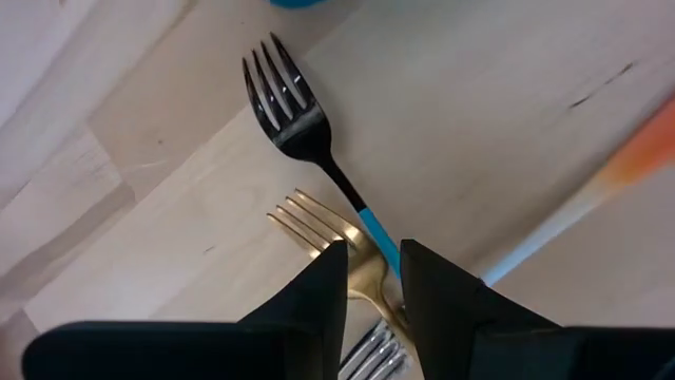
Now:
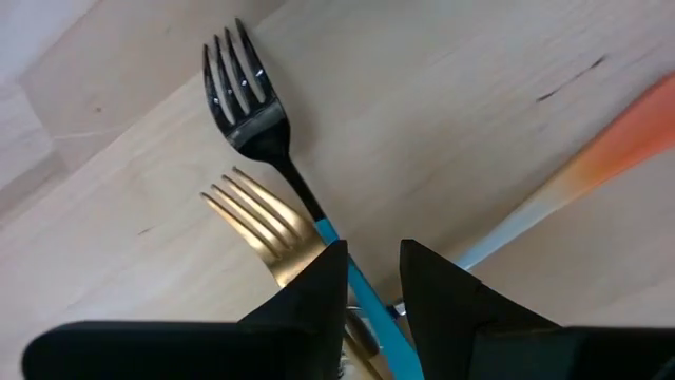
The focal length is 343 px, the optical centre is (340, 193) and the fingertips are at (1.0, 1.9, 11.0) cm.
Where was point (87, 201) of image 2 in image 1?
[154, 225]
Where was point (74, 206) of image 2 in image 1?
[143, 230]
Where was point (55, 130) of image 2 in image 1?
[122, 163]
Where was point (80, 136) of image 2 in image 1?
[146, 167]
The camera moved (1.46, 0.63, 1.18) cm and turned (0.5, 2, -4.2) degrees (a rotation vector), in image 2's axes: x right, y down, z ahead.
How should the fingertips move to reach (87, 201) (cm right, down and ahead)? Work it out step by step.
In image 1: (154, 225)
Lens distortion: small
Without the rotation = (154, 225) rotated by (-0.5, -2, 4.2) degrees = (136, 214)
Shift in x = 136 - 87 = 49 px
Pixels from centre = 136 - 340 = -204 px
Depth = (focal length * move right - pixels from centre * move ahead) / shift = (343 * 1.46 - (-204) * 1.18) / 49 = (500.78 - (-240.72)) / 49 = 741.5 / 49 = 15.1 cm
Right of the camera: about -11.3 cm
Down from the camera: about 0.3 cm
Offset = (right, down, depth) - fingertips = (-11.3, 0.3, 15.1) - (1.0, 1.9, 11.0) = (-12.3, -1.6, 4.1) cm
Between the fingers? no
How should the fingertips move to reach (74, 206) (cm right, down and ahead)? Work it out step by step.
In image 1: (143, 230)
Lens distortion: small
Without the rotation = (143, 230) rotated by (-0.5, -2, 4.2) degrees = (124, 219)
Shift in x = 124 - 74 = 50 px
Pixels from centre = 124 - 340 = -216 px
Depth = (focal length * move right - pixels from centre * move ahead) / shift = (343 * 1.46 - (-216) * 1.18) / 50 = (500.78 - (-254.88)) / 50 = 755.66 / 50 = 15.1 cm
Right of the camera: about -11.9 cm
Down from the camera: about 0.6 cm
Offset = (right, down, depth) - fingertips = (-11.9, 0.6, 15.1) - (1.0, 1.9, 11.0) = (-12.9, -1.3, 4.1) cm
Between the fingers? no
